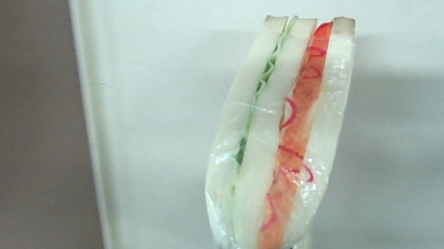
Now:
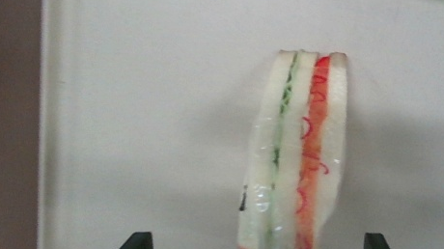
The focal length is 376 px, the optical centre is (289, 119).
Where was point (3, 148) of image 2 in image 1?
[55, 158]
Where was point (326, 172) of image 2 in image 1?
moved
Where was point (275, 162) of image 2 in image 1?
moved
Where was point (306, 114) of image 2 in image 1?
moved
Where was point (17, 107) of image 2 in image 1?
[62, 116]
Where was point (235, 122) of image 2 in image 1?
hidden
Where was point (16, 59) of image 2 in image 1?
[52, 66]
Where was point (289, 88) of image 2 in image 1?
moved
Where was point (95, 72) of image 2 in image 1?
[134, 68]
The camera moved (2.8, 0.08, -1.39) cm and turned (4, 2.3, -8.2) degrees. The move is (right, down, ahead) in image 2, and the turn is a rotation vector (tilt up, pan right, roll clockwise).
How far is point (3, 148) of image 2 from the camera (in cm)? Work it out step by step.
Same point in image 1: (55, 158)
Lens distortion: small
Corrected for the turn = (55, 158) rotated by (-4, -2.3, 8.2) degrees = (27, 150)
Disparity in x = 27 - 3 = 24 px
Pixels from centre = 27 - 289 = -262 px
Depth = (focal length * move right - pixels from centre * move ahead) / disparity = (376 * 2.8 - (-262) * (-1.39)) / 24 = (1052.8 - 364.18) / 24 = 688.62 / 24 = 28.7 cm
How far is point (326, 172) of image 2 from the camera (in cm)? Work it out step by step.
Same point in image 1: it moved, so can't triangulate
Depth by eye ~ 20.8 cm
